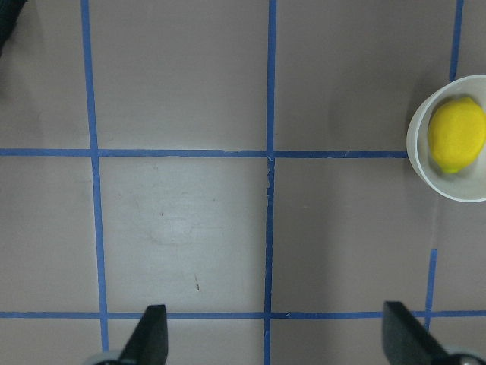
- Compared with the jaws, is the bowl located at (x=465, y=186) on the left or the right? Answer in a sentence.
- Compared with the jaws, the bowl located at (x=465, y=186) is off to the right.
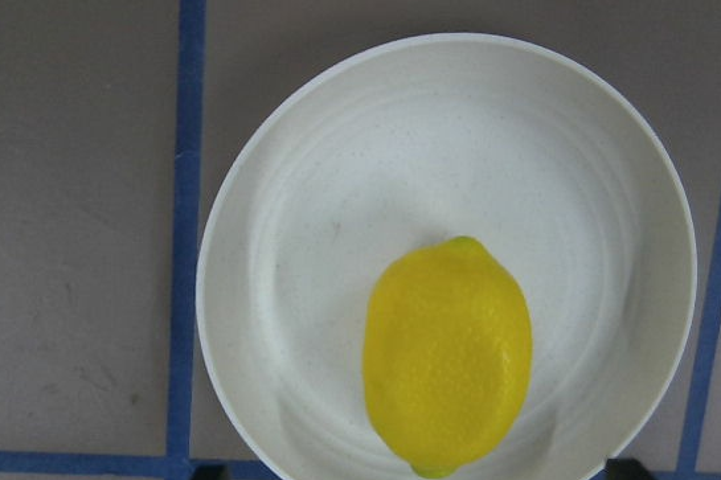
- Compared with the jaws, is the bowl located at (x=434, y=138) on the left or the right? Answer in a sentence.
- Compared with the jaws, the bowl located at (x=434, y=138) is off to the right.
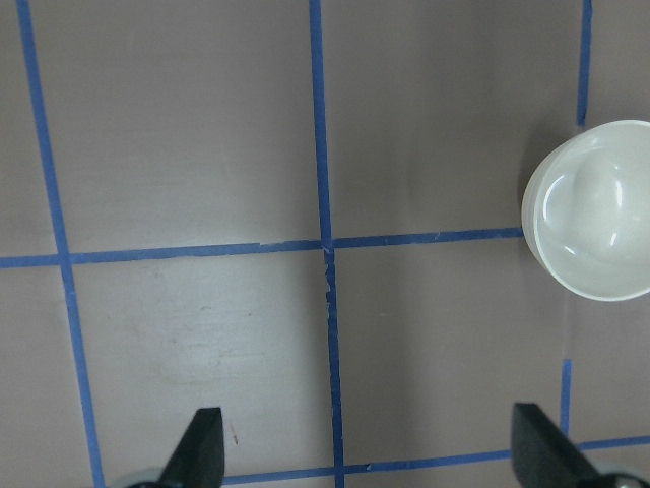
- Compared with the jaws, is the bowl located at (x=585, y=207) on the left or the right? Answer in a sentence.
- Compared with the jaws, the bowl located at (x=585, y=207) is off to the right.
